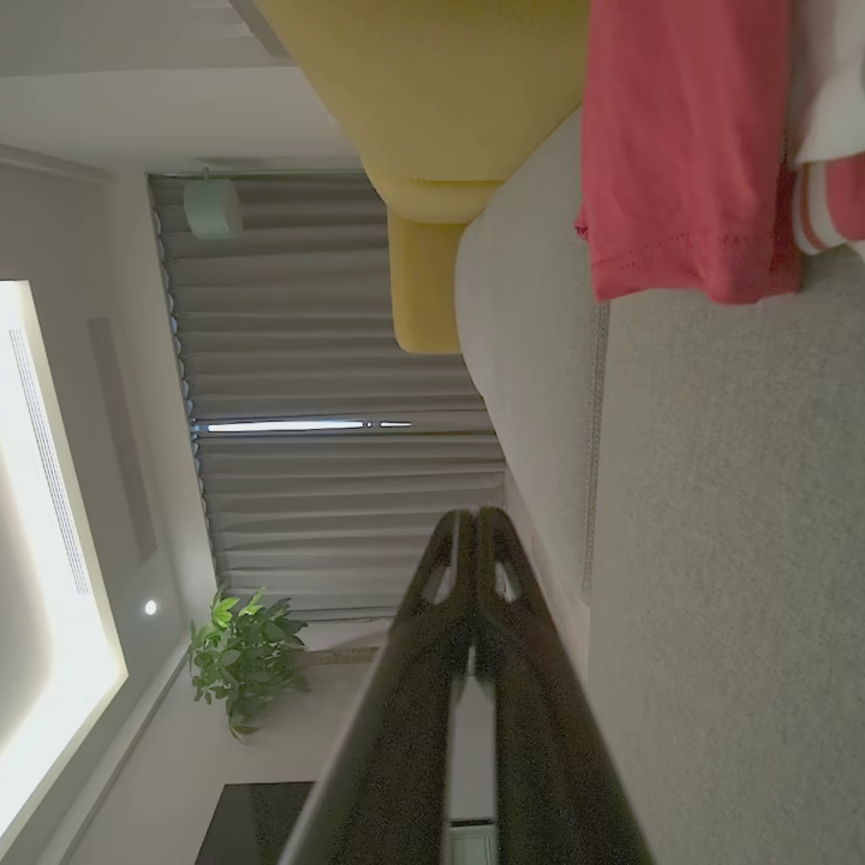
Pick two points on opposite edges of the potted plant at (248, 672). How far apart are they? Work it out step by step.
Actual size ≈ 72.7 cm
Edge pixels: (246, 603), (251, 732)
Size in pixels = sqrt((251 - 246)^2 + (732 - 603)^2) = 129 px
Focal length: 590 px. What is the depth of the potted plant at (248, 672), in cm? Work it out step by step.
Depth = focal length * actual size / size in pixels = 590 * 72.7 / 129 = 332.5 cm
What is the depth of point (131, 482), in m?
3.620
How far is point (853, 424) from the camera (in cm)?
15.6
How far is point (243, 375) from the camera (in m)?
3.720
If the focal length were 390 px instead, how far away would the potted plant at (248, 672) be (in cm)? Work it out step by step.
Depth = focal length * actual size / size in pixels = 390 * 72.7 / 129 = 219.8 cm
